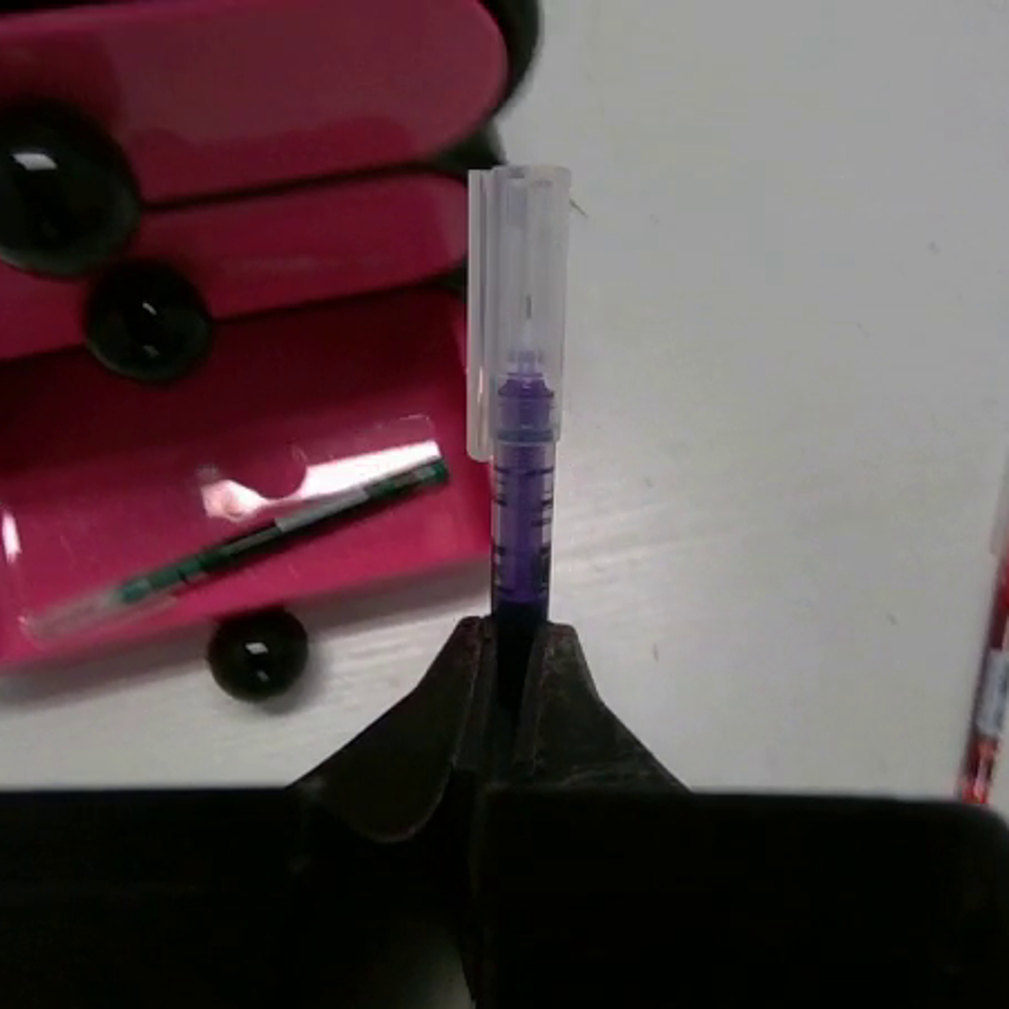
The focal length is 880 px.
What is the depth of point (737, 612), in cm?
31.8
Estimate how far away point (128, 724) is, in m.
0.284
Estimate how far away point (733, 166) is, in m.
0.359
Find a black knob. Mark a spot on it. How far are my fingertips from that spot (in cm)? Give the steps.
Where the fingertips would meet: at (521, 643), depth ≈ 14.9 cm
Black knob: at (45, 179), depth ≈ 15.3 cm
Forward = object depth - fingertip depth = 15.3 - 14.9 = 0.4 cm
Right of the fingertips ≈ -8.4 cm
Down from the fingertips ≈ -8.1 cm
Straight-line distance = √(forward² + right² + down²) = √(0.4² + (-8.4)² + (-8.1)²) = 11.7 cm
